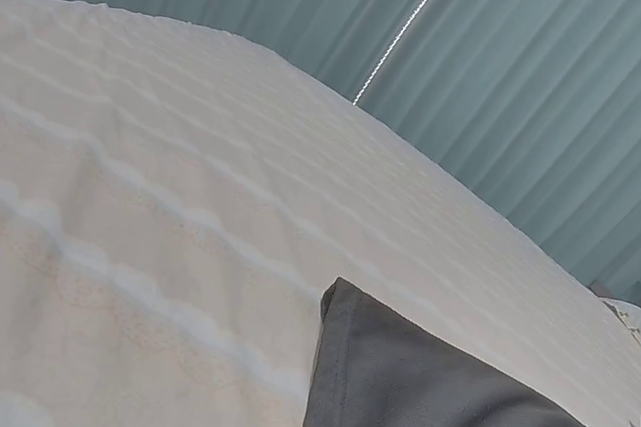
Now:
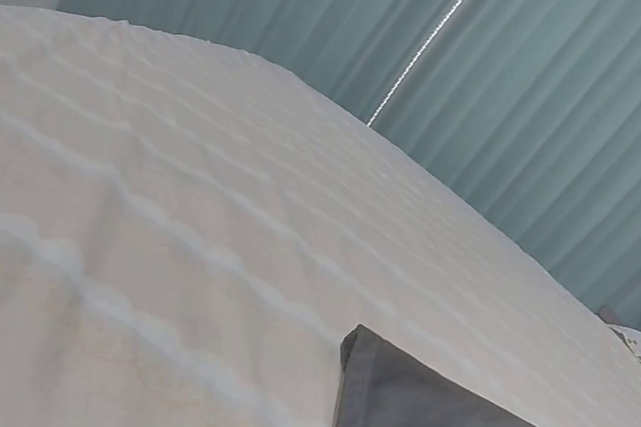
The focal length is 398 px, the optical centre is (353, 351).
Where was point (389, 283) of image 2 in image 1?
[371, 245]
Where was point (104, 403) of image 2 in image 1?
[82, 346]
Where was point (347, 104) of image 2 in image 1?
[331, 83]
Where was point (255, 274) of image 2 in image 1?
[234, 233]
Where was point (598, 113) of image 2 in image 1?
[584, 86]
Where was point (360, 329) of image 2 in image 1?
[339, 281]
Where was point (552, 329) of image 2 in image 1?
[540, 298]
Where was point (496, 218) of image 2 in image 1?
[485, 194]
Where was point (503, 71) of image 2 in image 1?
[488, 46]
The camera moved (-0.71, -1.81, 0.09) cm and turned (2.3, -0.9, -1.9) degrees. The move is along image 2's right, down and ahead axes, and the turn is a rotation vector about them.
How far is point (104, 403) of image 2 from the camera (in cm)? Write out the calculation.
Match in image 1: (82, 346)
Lens distortion: too large to triangulate
Depth: about 12.4 cm
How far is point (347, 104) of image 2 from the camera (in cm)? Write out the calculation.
Match in image 1: (331, 83)
Lens distortion: too large to triangulate
Depth: about 145.7 cm
